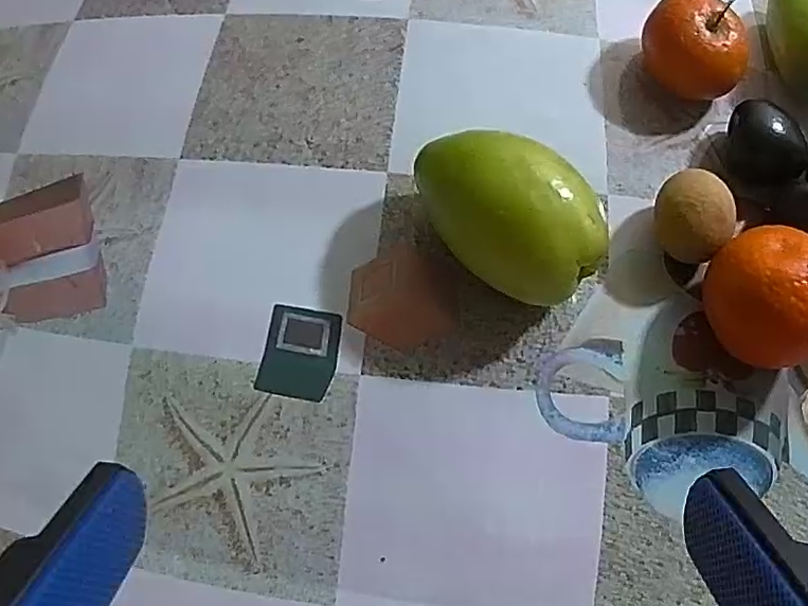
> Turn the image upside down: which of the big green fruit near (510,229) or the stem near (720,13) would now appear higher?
the big green fruit
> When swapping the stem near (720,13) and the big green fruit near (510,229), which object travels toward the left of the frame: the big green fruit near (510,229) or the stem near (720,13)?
the stem
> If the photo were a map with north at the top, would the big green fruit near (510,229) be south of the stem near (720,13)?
yes
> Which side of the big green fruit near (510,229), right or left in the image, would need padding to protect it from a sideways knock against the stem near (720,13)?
right
